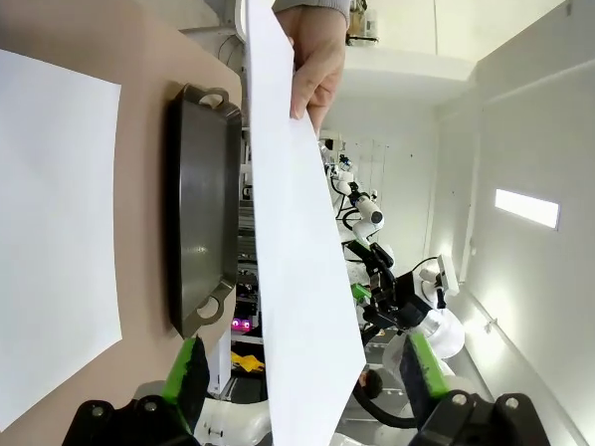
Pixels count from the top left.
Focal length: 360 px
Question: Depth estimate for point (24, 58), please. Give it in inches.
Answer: Around 8.0 inches.

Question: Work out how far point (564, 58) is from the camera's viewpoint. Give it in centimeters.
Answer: The depth is 182.4 centimeters.

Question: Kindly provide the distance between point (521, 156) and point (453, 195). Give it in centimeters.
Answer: Roughly 160.0 centimeters in a straight line.

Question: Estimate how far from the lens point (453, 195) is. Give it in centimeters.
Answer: Estimated at 416.2 centimeters.

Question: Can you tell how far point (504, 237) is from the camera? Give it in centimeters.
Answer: I'd say 283.0 centimeters.

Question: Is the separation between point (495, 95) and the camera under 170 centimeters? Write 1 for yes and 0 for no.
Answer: 0

